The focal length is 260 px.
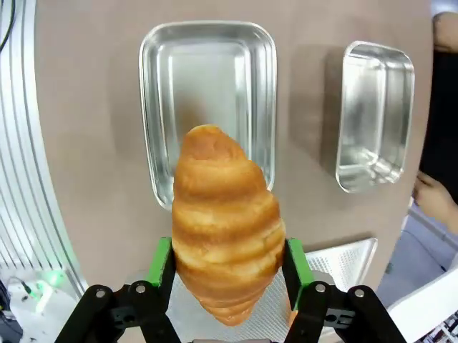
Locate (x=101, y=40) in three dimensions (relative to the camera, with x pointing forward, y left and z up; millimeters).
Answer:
(236, 142, 152)

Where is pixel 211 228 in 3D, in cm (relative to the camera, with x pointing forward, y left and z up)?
(11.2, 0.8, -2.3)

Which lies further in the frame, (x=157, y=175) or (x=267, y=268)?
(x=157, y=175)

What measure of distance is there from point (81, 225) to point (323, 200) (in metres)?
0.35

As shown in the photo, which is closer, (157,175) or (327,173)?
(157,175)

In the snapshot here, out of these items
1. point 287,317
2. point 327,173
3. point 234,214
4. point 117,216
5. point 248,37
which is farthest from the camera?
point 287,317

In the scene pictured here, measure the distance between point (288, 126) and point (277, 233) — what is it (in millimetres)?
218

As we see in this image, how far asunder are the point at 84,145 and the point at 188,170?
0.734 feet

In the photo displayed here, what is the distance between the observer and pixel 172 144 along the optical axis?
0.29 m

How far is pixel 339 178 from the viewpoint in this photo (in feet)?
1.07

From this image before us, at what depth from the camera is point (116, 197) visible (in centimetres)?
30.7

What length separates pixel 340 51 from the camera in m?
0.29

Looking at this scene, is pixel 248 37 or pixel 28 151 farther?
pixel 28 151

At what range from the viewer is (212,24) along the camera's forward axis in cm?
20.9

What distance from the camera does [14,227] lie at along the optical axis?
16.57 inches

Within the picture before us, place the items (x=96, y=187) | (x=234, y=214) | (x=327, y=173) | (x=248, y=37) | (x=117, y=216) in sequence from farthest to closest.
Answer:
(x=327, y=173), (x=117, y=216), (x=96, y=187), (x=248, y=37), (x=234, y=214)

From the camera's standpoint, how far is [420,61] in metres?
0.32

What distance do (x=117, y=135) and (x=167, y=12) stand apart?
0.498 feet

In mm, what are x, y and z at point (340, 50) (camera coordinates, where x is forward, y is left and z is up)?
(292, -146, 167)

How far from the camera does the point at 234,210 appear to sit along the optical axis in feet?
0.37

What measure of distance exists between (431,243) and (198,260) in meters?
2.29

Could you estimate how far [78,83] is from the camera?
248mm

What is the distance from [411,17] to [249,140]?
0.35 m
